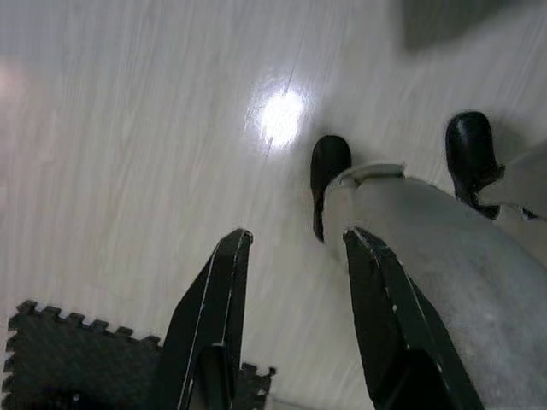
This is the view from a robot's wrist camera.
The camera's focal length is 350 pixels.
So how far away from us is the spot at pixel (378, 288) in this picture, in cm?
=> 8.4 cm
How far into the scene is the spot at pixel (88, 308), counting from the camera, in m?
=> 0.760 m
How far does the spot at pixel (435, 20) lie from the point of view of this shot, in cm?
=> 60.0 cm
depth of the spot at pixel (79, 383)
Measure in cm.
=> 82.4 cm
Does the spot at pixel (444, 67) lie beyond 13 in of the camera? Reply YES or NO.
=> YES
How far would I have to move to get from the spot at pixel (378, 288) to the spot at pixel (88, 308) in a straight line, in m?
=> 0.831 m
